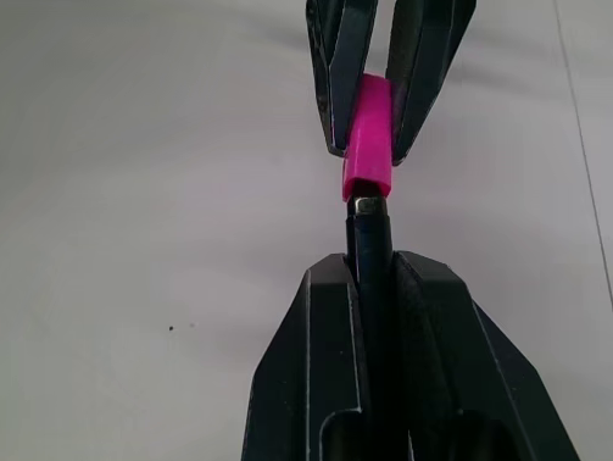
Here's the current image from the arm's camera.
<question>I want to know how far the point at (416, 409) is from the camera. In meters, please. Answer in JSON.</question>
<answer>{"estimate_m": 0.068}</answer>
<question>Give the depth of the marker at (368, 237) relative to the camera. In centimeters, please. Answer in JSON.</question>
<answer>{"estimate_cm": 9.2}</answer>
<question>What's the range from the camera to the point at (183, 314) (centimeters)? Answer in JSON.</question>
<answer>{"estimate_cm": 19.3}</answer>
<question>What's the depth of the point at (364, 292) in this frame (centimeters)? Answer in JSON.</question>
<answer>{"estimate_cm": 8.7}</answer>
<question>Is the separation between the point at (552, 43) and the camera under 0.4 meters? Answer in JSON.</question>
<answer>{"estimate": true}</answer>
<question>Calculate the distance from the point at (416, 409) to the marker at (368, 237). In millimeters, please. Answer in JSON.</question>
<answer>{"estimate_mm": 35}</answer>
